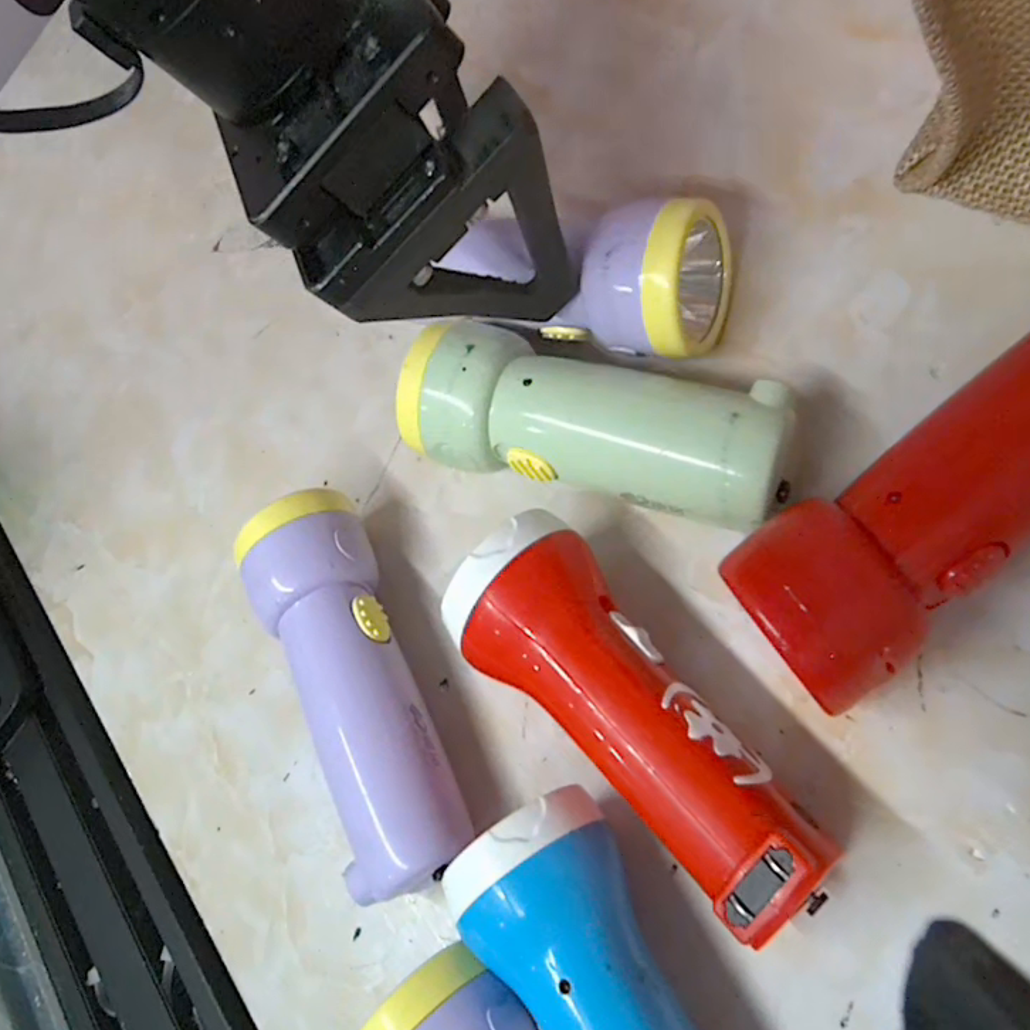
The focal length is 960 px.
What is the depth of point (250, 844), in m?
0.34
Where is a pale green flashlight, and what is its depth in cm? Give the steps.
Position in the image: (666, 441)
Opposite edges: (399, 385), (784, 460)
Span in pixels = sqrt((784 - 399)^2 + (460 - 385)^2) = 392 px
Physical span: about 11.9 cm
Distance from the camera = focal length * physical span / span in pixels = 960 * 11.9 / 392 = 29.1 cm
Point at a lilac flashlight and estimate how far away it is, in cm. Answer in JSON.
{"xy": [307, 561], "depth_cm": 31.3}
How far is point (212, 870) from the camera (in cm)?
34.3
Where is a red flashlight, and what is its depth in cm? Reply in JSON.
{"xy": [534, 619], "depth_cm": 26.4}
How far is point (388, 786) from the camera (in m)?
0.28
